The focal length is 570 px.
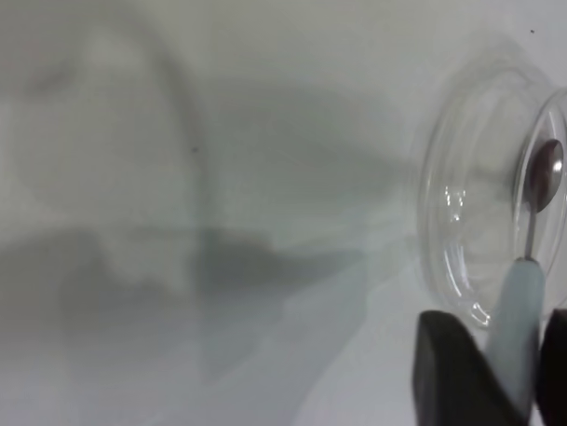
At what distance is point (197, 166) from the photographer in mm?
116

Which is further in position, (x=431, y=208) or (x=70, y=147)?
(x=431, y=208)

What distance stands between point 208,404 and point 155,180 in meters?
0.052

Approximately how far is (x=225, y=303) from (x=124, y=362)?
25 millimetres

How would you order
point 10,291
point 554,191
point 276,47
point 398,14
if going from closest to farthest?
point 10,291, point 276,47, point 398,14, point 554,191

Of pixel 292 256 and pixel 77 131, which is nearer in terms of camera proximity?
pixel 77 131

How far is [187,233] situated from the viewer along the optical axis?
0.383 ft

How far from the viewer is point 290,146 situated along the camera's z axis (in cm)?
13.3

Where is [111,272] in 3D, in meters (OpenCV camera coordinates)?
(-0.032, 0.011, 0.107)

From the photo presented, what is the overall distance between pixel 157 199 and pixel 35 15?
38 millimetres

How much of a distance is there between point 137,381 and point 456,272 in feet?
0.379

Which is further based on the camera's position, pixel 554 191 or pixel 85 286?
pixel 554 191

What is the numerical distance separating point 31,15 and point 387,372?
13.4cm

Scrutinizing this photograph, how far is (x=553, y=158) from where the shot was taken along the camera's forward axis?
0.222 meters

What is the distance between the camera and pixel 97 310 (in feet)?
0.348

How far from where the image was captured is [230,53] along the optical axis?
118 mm

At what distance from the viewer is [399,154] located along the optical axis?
160mm

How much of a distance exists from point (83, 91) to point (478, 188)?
0.444ft

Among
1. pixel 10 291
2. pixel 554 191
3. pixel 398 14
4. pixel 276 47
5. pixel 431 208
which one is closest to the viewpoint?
pixel 10 291

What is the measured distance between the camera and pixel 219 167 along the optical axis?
120 millimetres

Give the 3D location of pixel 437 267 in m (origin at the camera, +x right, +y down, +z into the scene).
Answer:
(0.049, 0.017, 0.181)

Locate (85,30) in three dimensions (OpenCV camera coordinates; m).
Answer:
(-0.033, -0.031, 0.098)

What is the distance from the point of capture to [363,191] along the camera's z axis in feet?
0.499
